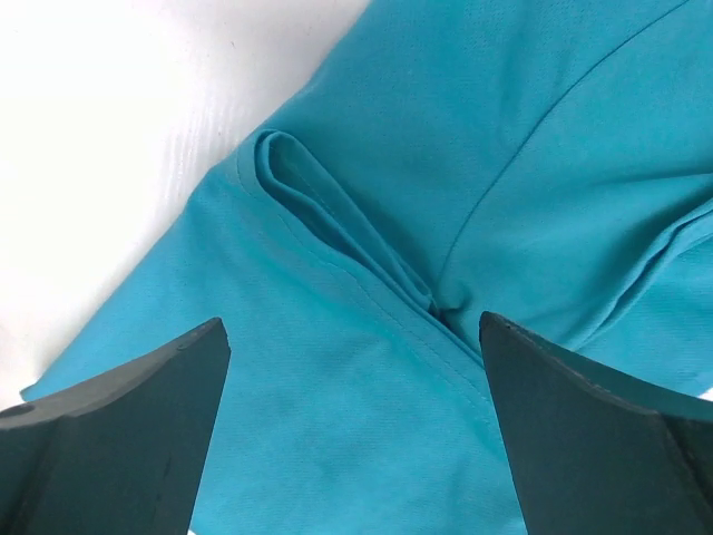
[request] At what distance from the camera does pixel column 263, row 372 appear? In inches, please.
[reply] About 8.3 inches
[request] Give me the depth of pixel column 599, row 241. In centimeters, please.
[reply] About 19.1 centimeters
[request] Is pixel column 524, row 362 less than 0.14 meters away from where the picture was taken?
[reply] Yep
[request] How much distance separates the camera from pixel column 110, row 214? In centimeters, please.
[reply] About 20.2 centimeters
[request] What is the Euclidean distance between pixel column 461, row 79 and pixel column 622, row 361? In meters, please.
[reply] About 0.150 meters
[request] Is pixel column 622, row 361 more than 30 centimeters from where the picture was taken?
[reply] Nope
